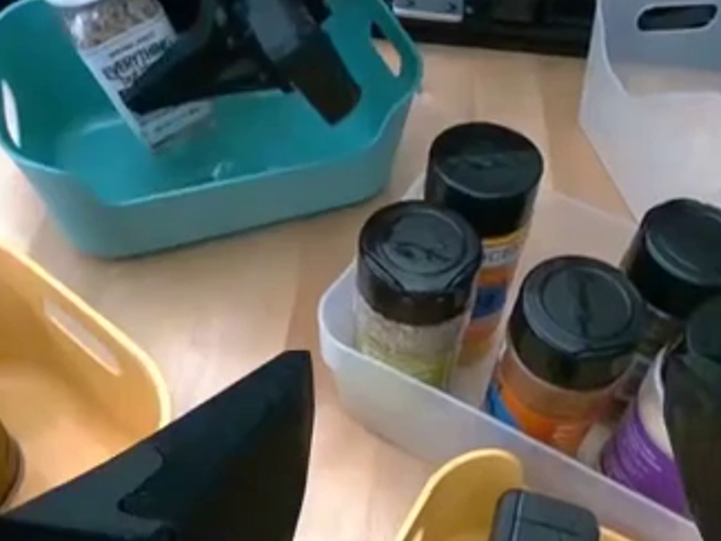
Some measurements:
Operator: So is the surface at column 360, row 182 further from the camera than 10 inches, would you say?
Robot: Yes
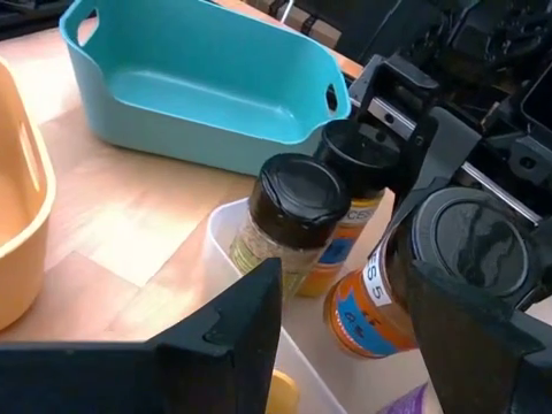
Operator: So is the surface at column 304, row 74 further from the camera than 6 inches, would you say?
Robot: Yes
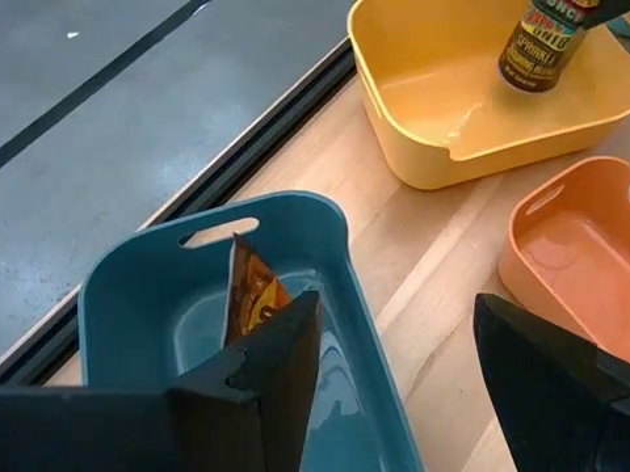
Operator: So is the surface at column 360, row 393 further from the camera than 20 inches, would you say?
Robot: No
